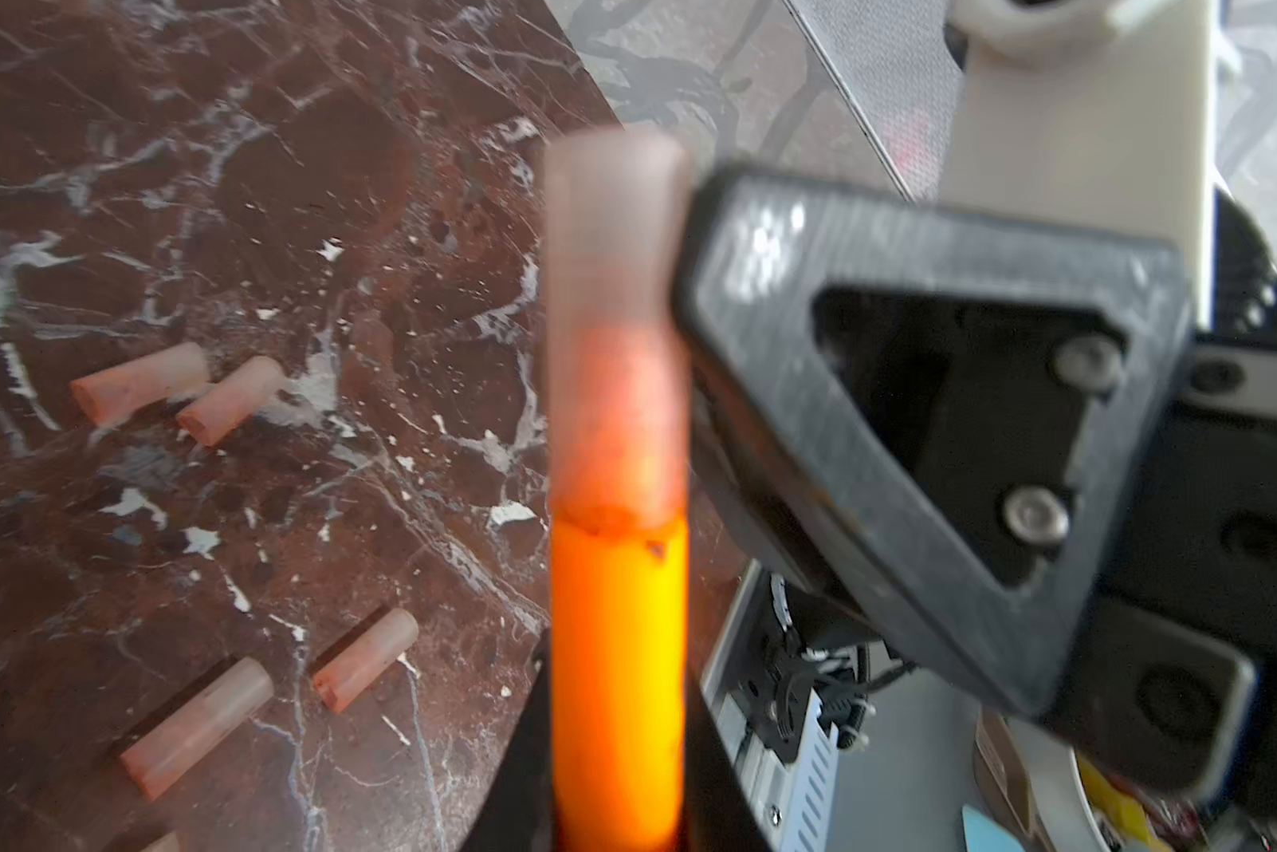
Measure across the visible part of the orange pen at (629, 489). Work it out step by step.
Real size ≈ 1.4 cm
Endpoints: (550, 489), (688, 490)
Size in pixels = √((688 − 550)² + (490 − 489)²) = 138 px
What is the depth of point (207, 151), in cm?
25.4
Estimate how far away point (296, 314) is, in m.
0.251
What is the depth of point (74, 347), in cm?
19.0
